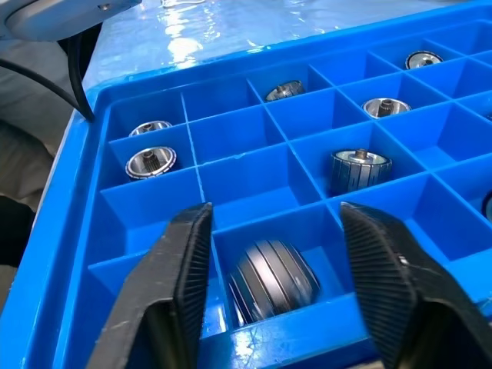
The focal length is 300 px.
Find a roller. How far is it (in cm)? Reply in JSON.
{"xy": [273, 281], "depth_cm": 11.8}
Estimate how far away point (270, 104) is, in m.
0.195
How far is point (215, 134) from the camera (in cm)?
19.6
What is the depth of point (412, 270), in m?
0.064
